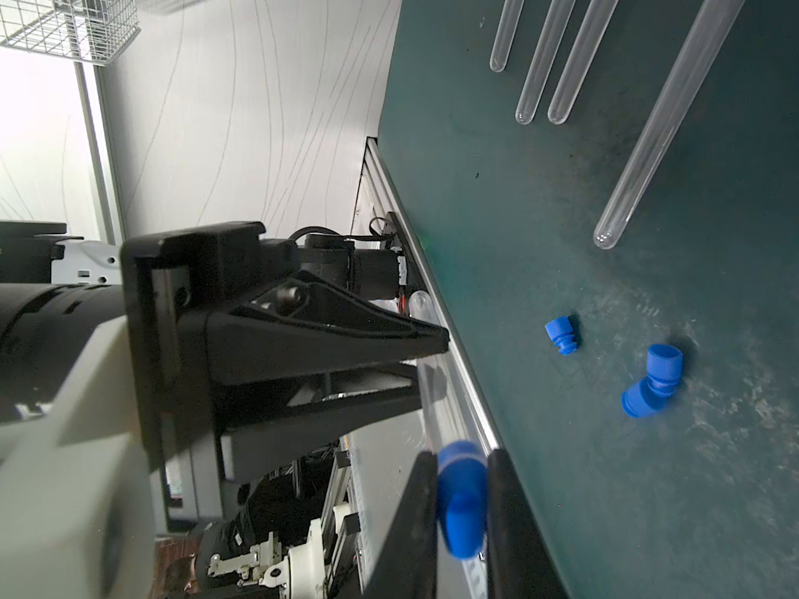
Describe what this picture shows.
A robot's grippers hold a clear tube with a blue cap beside a dark green table, where more clear tubes and loose blue caps are lying.
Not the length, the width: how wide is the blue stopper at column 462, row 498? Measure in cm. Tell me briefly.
That'd be about 1.0 centimetres.
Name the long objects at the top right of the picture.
They are clear, empty test tubes.
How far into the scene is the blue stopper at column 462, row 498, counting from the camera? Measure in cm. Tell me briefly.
Maybe 8.0 centimetres.
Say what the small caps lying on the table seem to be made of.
They seem to be made of blue plastic.
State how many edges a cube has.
A cube has 12 edges.
